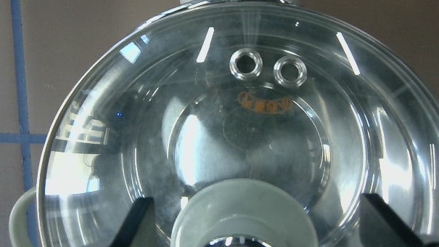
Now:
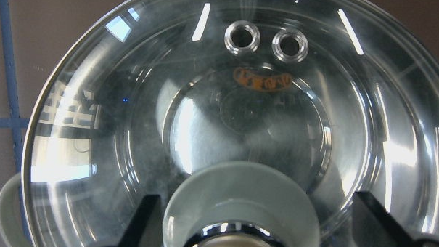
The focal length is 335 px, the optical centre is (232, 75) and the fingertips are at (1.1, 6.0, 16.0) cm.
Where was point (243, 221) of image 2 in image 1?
[246, 235]
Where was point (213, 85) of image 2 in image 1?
[217, 103]
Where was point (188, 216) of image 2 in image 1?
[195, 230]
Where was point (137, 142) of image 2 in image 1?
[143, 157]
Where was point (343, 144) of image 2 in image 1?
[342, 161]
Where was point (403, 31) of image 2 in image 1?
[394, 57]
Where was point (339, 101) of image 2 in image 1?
[338, 120]
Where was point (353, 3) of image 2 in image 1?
[349, 32]
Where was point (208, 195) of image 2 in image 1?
[213, 210]
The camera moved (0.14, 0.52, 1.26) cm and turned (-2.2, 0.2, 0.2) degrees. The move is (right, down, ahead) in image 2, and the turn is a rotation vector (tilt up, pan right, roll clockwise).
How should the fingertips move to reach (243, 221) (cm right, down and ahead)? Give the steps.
In image 1: (246, 235)
Lens distortion: small
With the camera's turn undone = (246, 235) rotated by (2.2, -0.2, -0.2) degrees = (245, 219)
Disparity in x = 245 − 243 = 2 px, too small to triangulate
Depth ≈ 12.5 cm
Right of the camera = (x − centre x) × depth / focal length = (243 − 232) × 12.5 / 335 = 0.4 cm
Down from the camera = (y − centre y) × depth / focal length = (221 − 75) × 12.5 / 335 = 5.4 cm
Offset = (right, down, depth) − fingertips = (0.4, 5.4, 12.5) − (1.1, 6.0, 16.0) = (-0.7, -0.6, -3.5) cm
If I closed now, would that point be between the fingertips? maybe
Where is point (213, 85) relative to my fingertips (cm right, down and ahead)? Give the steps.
In image 1: (217, 103)
Lens distortion: small
With the camera's turn undone = (217, 103) rotated by (2.2, -0.2, -0.2) degrees = (216, 90)
Disparity in y = 90 − 85 = 5 px, too small to triangulate
Depth ≈ 25.6 cm
Right of the camera = (x − centre x) × depth / focal length = (213 − 232) × 25.6 / 335 = -1.5 cm
Down from the camera = (y − centre y) × depth / focal length = (85 − 75) × 25.6 / 335 = 0.8 cm
Offset = (right, down, depth) − fingertips = (-1.5, 0.8, 25.6) − (1.1, 6.0, 16.0) = (-2.6, -5.2, 9.6) cm
If I closed now, would that point be between the fingertips? no
